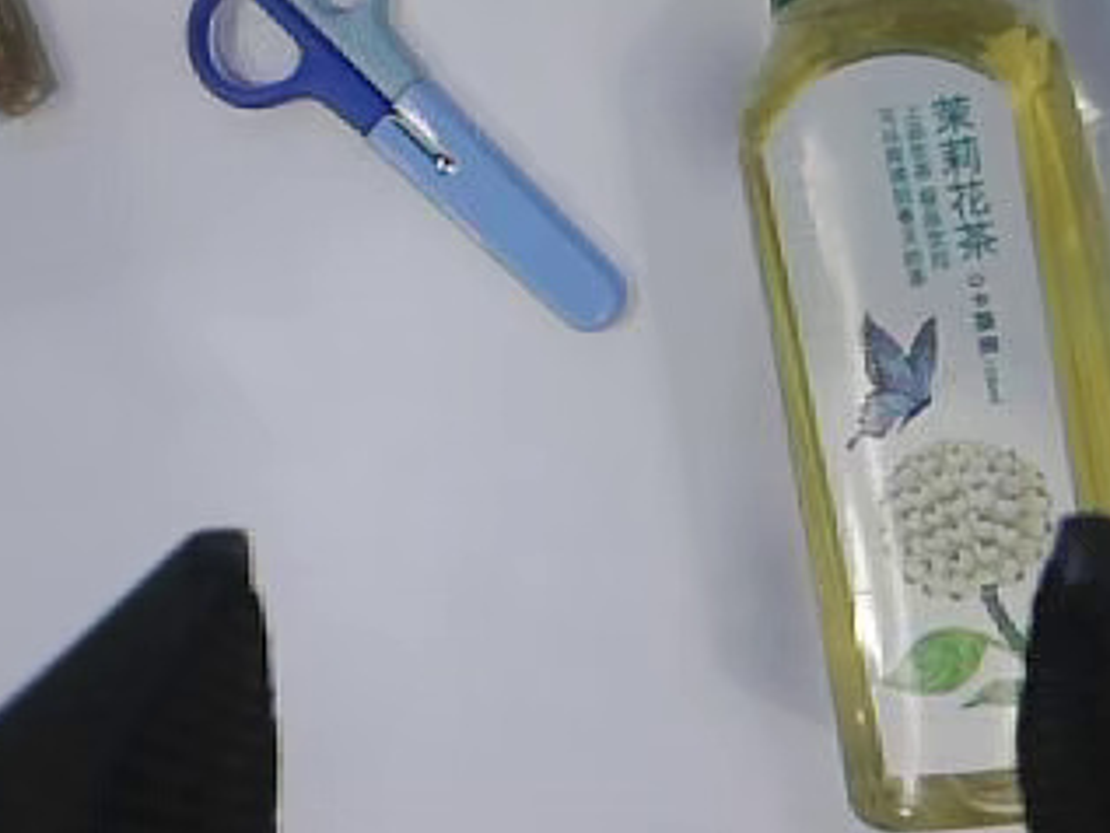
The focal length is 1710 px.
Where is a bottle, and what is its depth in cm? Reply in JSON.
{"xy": [964, 400], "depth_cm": 28.2}
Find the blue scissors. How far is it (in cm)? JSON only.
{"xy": [355, 68], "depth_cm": 38.1}
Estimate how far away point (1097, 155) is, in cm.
34.1
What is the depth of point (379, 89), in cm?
37.9
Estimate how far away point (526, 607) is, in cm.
36.4
